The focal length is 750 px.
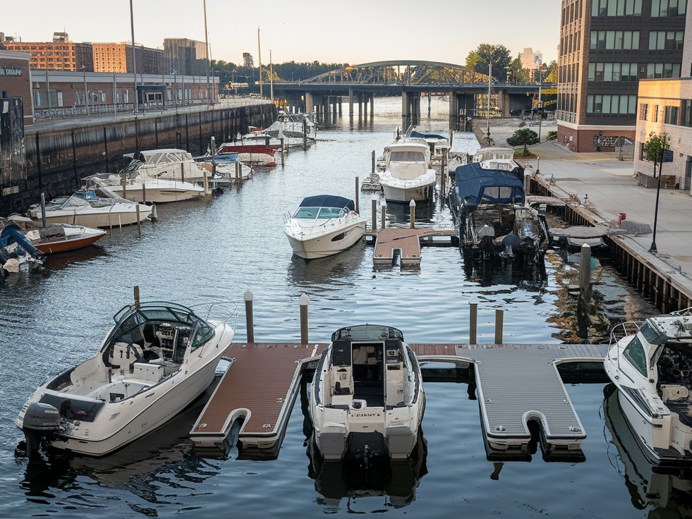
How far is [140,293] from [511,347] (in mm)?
14074

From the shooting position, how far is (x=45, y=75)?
75320 mm

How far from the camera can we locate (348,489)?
13.9 m

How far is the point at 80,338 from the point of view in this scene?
22.4m

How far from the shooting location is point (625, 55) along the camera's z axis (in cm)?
6432

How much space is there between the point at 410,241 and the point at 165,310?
1769 cm

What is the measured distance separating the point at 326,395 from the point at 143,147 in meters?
55.0

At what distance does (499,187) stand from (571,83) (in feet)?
143

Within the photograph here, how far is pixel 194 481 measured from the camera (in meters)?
14.3

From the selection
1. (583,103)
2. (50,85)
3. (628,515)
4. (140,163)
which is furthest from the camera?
(50,85)

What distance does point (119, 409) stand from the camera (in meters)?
14.8

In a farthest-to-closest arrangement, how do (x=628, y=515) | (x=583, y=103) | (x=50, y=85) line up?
1. (x=50, y=85)
2. (x=583, y=103)
3. (x=628, y=515)

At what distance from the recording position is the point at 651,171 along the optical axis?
43.1m

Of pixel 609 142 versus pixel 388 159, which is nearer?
pixel 388 159

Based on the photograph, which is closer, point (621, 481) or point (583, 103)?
point (621, 481)

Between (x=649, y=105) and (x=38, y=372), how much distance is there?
4225 centimetres

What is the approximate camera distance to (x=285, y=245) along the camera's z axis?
119 feet

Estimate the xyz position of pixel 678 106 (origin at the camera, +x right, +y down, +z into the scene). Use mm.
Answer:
(19085, -8779, 42375)

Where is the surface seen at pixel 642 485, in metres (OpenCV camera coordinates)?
(5.52, 4.21, 13.75)

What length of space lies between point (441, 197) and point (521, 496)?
37121mm

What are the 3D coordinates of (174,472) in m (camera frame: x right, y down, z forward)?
(-3.26, 4.05, 14.55)

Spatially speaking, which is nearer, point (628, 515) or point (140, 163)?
point (628, 515)

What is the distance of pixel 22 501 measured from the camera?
13589 millimetres
